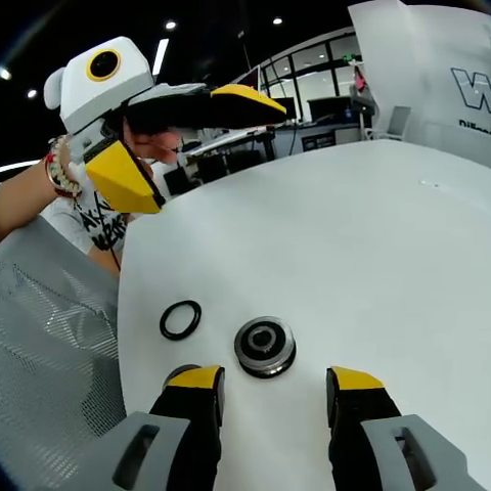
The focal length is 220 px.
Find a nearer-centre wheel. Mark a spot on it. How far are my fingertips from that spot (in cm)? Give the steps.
Where the fingertips would meet: pixel (282, 361), depth ~ 12.5 cm
Nearer-centre wheel: pixel (264, 345), depth ~ 13.7 cm
Forward = object depth - fingertip depth = 13.7 - 12.5 = 1.2 cm
Right of the fingertips ~ -1.2 cm
Down from the fingertips ~ -0.7 cm
Distance = sqrt(forward**2 + right**2 + down**2) = sqrt(1.2**2 + (-1.2)**2 + (-0.7)**2) = 1.8 cm
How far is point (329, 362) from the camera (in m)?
0.136
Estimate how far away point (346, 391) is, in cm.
7.2
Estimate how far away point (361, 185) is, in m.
0.376
